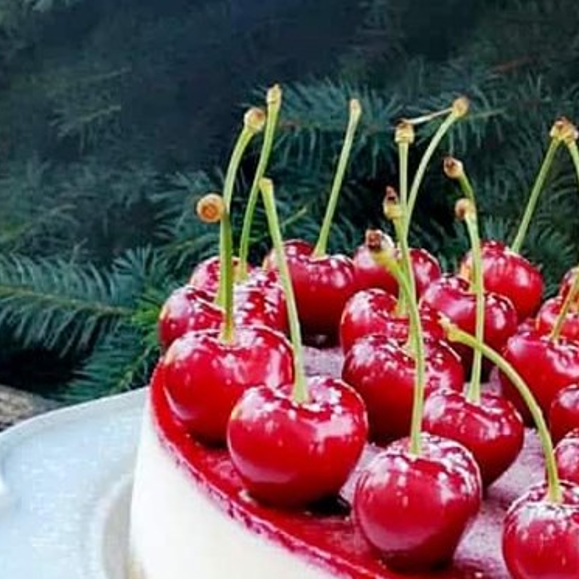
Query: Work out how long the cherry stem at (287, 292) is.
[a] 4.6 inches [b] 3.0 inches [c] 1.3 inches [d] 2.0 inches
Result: [d] 2.0 inches
